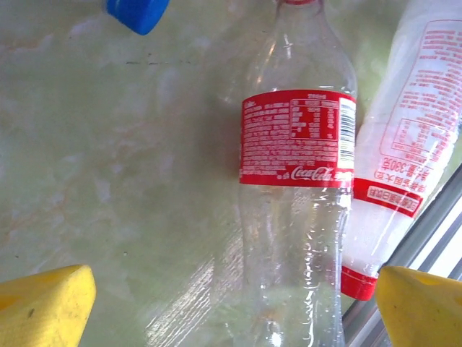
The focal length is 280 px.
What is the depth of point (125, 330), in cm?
16.5
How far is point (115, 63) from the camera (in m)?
0.163
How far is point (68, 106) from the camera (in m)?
0.156
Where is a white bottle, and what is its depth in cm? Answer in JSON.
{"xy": [406, 139], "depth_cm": 16.6}
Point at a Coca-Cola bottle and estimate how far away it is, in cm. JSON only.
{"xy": [297, 134], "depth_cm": 12.9}
